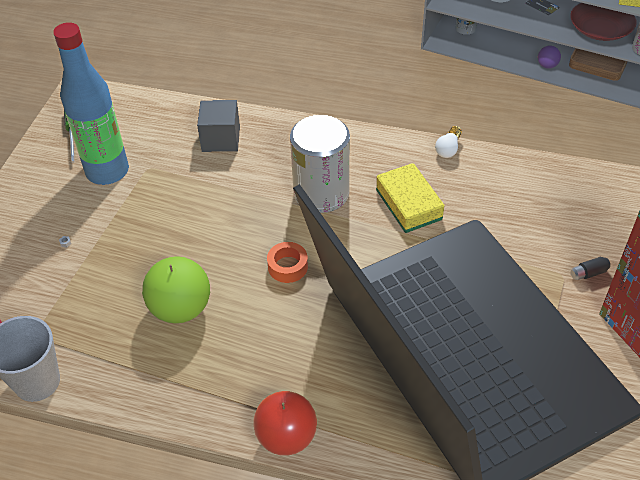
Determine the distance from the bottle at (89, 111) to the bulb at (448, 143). A string stretched from the bottle at (89, 111) to the bulb at (448, 143) would measure 47.0 cm.
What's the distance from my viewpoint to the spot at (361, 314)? Measured from the camera, the spot at (361, 314) is 92.9 cm away.
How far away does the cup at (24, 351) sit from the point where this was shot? The distance from the camera to the cup at (24, 351) comes out to 98.1 cm.
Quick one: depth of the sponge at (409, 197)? Relative to the camera, the sponge at (409, 197) sits at a depth of 111.8 cm.
